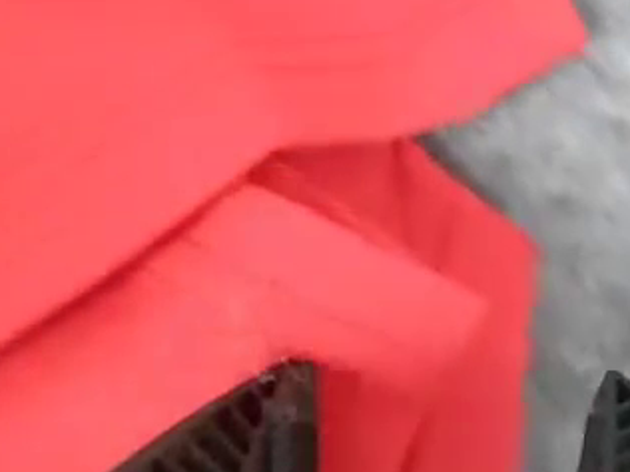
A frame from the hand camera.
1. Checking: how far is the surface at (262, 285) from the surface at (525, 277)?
Looks like 4.5 centimetres.
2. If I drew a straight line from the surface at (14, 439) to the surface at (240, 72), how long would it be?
6.4 centimetres
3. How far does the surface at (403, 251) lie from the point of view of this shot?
14.1 centimetres.
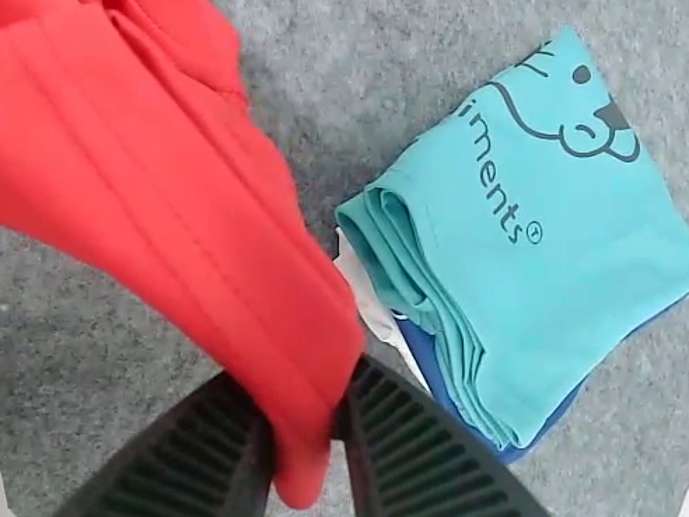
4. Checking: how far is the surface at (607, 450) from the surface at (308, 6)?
Looks like 34.5 centimetres.
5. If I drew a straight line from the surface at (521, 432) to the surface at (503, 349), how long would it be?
3.9 centimetres
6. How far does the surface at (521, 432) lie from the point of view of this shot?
28.7 centimetres.
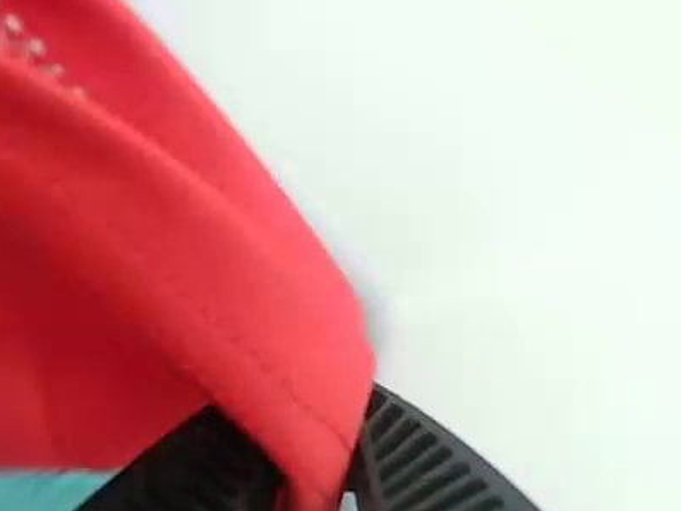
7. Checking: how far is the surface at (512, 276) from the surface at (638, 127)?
Looks like 16.9 centimetres.
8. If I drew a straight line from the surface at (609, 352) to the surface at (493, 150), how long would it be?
19.8 centimetres
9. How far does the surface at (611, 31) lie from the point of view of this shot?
57.8 centimetres.
